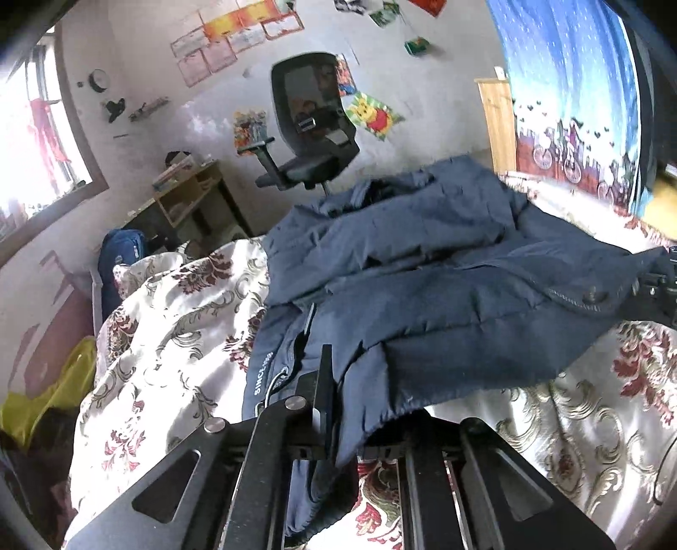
Q: For the wooden shelf desk at (189, 199) and the white floral bedspread at (170, 339), which is farther from the camera?
A: wooden shelf desk
Q: Check whether the distance from the camera to the blue bag at (121, 248) exceeds 51 inches.
A: no
Q: Depth check: is the spot at pixel (476, 105) in front of the black office chair at (313, 122) from the camera's point of view?
A: no
Q: What's the range from the camera to the spot at pixel (296, 177) (inches)? Number only.
A: 42.2
Q: How far off is the blue bag at (121, 248) from the black office chair at (313, 122) (inches)? Number only.
A: 36.0
Q: So how far is the spot at pixel (477, 427) from the spot at pixel (188, 86) (inches)? Number only.
A: 85.7
Q: What's the 3D distance the wooden shelf desk at (189, 199) to the spot at pixel (452, 102) (inches)? Number only.
A: 83.6
Q: Estimate the camera's range to the spot at pixel (452, 102). (in inches) Number only.
A: 65.0
